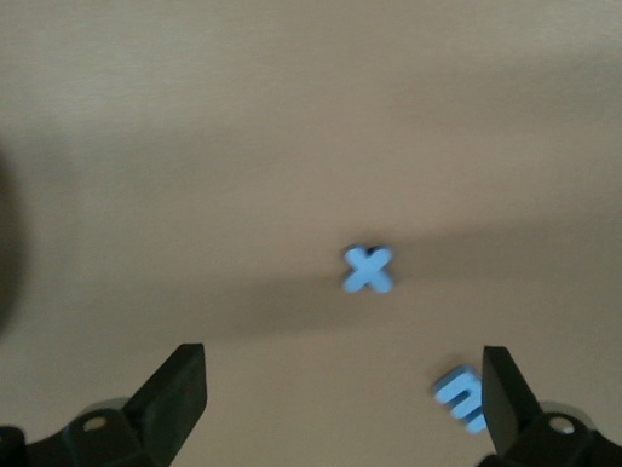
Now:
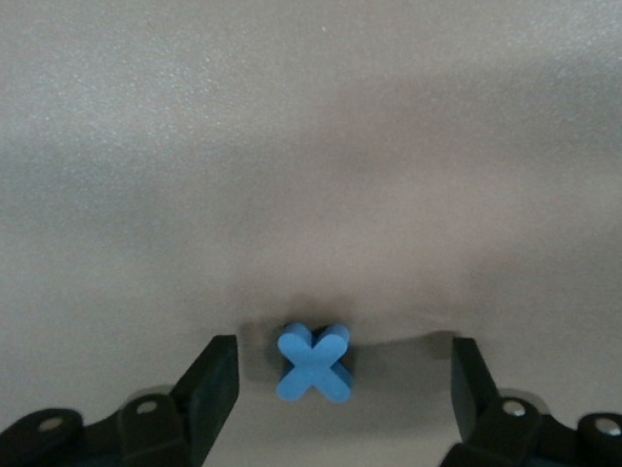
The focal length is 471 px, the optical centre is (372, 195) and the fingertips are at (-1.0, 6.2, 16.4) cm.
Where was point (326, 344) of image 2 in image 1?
[376, 256]
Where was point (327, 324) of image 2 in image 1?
[375, 245]
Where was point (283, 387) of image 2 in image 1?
[347, 284]
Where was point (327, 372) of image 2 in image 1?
[376, 273]
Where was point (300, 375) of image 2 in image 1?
[358, 276]
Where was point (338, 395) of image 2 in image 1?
[383, 288]
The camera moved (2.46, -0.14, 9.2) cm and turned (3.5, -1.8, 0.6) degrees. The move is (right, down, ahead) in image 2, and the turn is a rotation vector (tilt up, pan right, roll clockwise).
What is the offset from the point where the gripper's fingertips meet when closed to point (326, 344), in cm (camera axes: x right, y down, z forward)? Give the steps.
Match in image 1: (376, 256)
Lens distortion: small
With the camera's turn undone = (376, 256) rotated by (-3.5, 1.8, -0.6) degrees = (392, 285)
Disparity in x = 392 - 326 = 66 px
Pixels from centre = 392 - 372 = 20 px
Depth = (focal length × move right - pixels from centre × move ahead) / disparity = (471 × 2.46 - 20 × 9.2) / 66 = (1158.66 - 184) / 66 = 974.66 / 66 = 14.8 cm
Right of the camera = (x - centre x) × depth / focal length = (326 - 372) × 14.8 / 471 = -1.4 cm
Down from the camera = (y - centre y) × depth / focal length = (344 - 195) × 14.8 / 471 = 4.7 cm
From the fingertips = (right, down, depth) - fingertips = (-1.4, 4.7, 14.8) - (-1.0, 6.2, 16.4) = (-0.4, -1.5, -1.6) cm
Between the fingers? maybe
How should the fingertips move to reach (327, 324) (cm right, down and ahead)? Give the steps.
Match in image 1: (375, 245)
Lens distortion: small
With the camera's turn undone = (375, 245) rotated by (-3.5, 1.8, -0.6) degrees = (391, 274)
Disparity in x = 391 - 327 = 64 px
Pixels from centre = 391 - 372 = 19 px
Depth = (focal length × move right - pixels from centre × move ahead) / disparity = (471 × 2.46 - 19 × 9.2) / 64 = (1158.66 - 174.8) / 64 = 983.86 / 64 = 15.4 cm
Right of the camera = (x - centre x) × depth / focal length = (327 - 372) × 15.4 / 471 = -1.5 cm
Down from the camera = (y - centre y) × depth / focal length = (324 - 195) × 15.4 / 471 = 4.2 cm
From the fingertips = (right, down, depth) - fingertips = (-1.5, 4.2, 15.4) - (-1.0, 6.2, 16.4) = (-0.5, -2.0, -1.0) cm
Between the fingers? no
